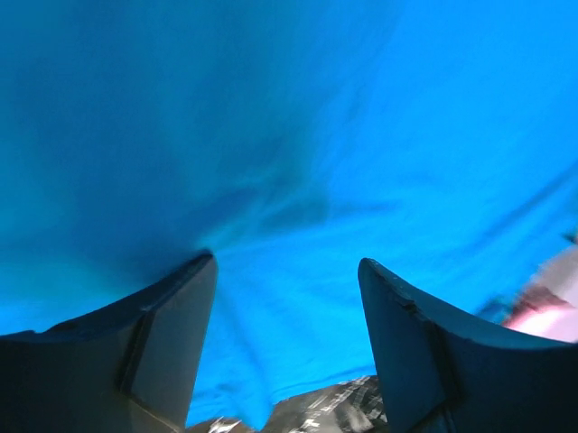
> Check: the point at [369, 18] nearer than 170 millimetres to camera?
Yes.
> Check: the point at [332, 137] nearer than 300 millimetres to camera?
Yes.
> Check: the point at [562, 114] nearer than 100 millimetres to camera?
No.
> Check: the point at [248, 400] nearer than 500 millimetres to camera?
Yes.
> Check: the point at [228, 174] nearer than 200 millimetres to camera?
Yes.
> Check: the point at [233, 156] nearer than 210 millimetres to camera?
Yes.
